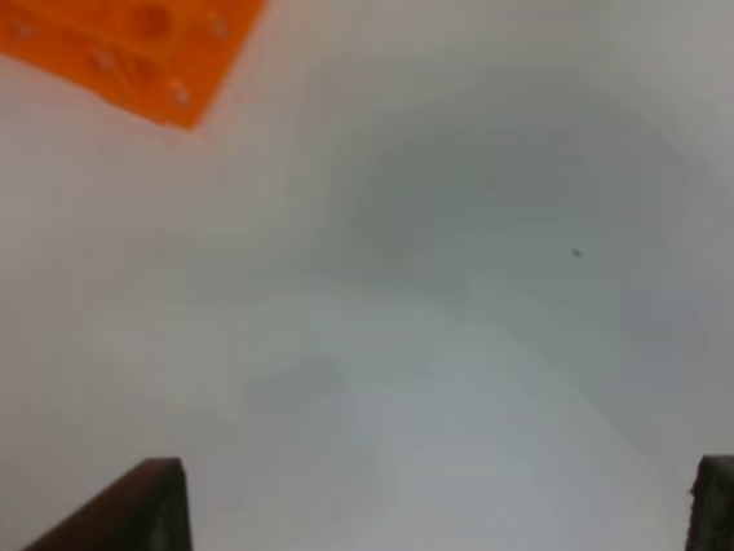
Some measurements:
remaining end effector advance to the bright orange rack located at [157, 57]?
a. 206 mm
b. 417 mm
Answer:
a. 206 mm
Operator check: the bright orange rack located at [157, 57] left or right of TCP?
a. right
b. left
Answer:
b. left
